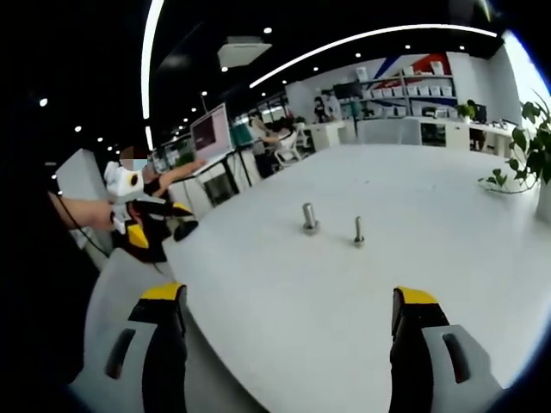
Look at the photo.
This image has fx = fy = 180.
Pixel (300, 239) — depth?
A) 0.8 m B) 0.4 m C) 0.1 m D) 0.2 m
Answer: B
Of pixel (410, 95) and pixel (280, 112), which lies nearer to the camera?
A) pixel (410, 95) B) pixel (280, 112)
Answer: A
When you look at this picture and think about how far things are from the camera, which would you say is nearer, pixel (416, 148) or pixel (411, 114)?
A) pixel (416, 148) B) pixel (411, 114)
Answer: A
